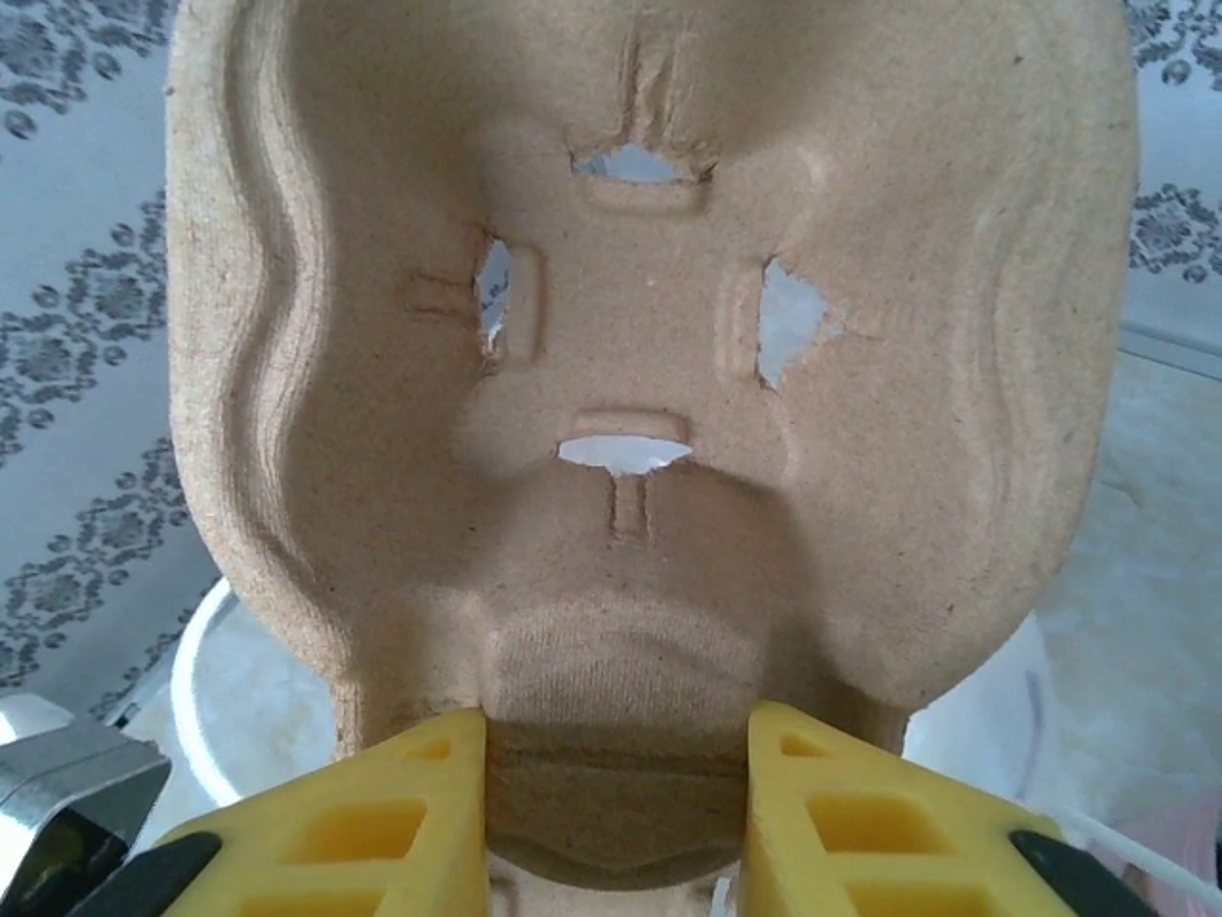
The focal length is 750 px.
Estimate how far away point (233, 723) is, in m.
0.528
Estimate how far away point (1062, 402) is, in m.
0.082
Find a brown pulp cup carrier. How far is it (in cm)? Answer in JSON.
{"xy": [631, 325], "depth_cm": 11.7}
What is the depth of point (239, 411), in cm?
8.2
